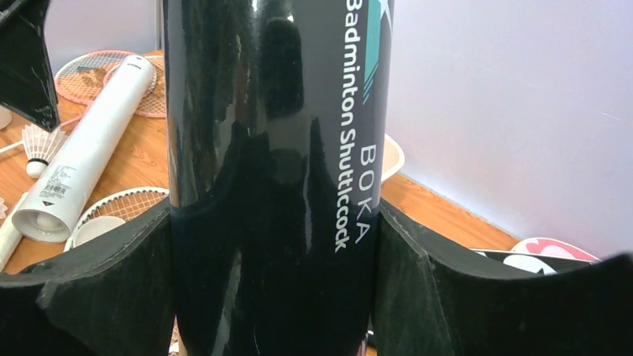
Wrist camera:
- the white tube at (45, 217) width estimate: 6.5 cm
